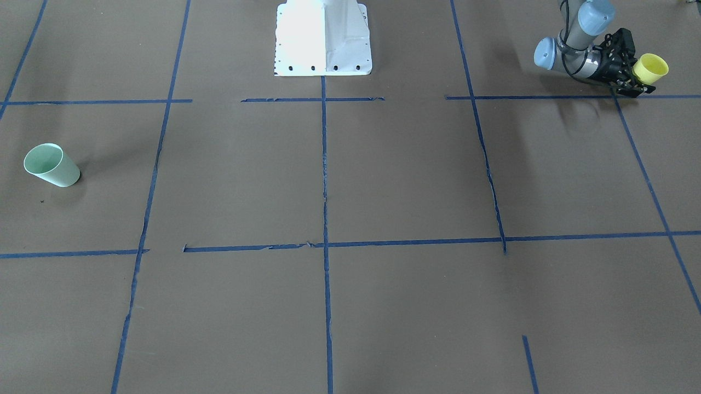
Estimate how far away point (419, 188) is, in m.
0.904
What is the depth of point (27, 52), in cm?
101.5
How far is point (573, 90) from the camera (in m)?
1.054
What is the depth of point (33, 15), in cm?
106.8
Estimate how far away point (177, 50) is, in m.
1.039
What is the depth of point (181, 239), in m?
0.826
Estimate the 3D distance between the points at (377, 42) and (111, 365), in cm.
100.0
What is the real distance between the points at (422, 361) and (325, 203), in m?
0.394
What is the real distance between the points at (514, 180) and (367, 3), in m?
0.684
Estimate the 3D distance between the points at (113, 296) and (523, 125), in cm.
104.5
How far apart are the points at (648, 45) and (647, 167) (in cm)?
44.4
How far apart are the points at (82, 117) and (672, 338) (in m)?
1.432
